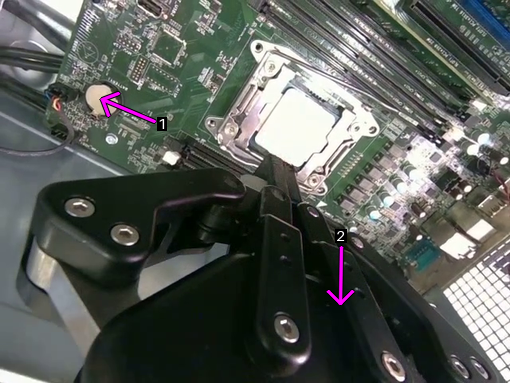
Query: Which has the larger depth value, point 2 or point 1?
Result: point 1
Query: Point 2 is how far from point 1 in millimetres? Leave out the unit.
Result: 188
